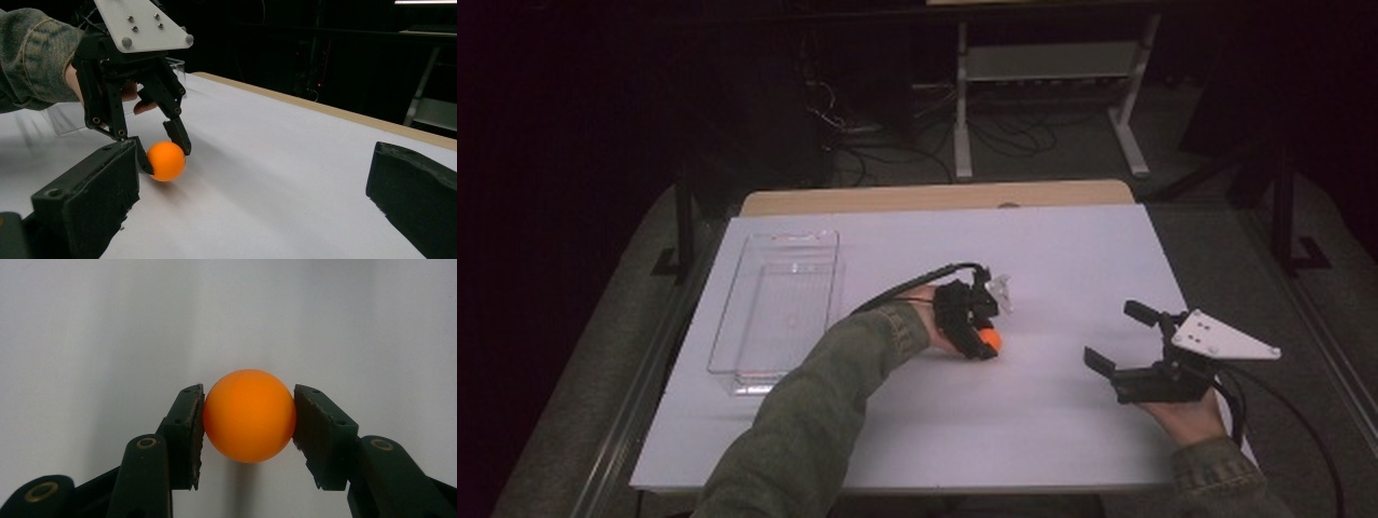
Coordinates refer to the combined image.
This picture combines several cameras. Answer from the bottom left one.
> The orange ball near x=249, y=416 or the spot at pixel x=156, y=296: which one is nearer the camera?
The orange ball near x=249, y=416
> How do the spot at pixel x=196, y=443 and the spot at pixel x=142, y=310 compare, which is closer to the camera?
The spot at pixel x=196, y=443
> Okay, how far behind the spot at pixel x=219, y=424 does the spot at pixel x=31, y=368 sit? A rough figure will do.
~78 mm
> Estimate the distance between the camera and the spot at pixel x=262, y=486. A rough figure will do.
~140 mm
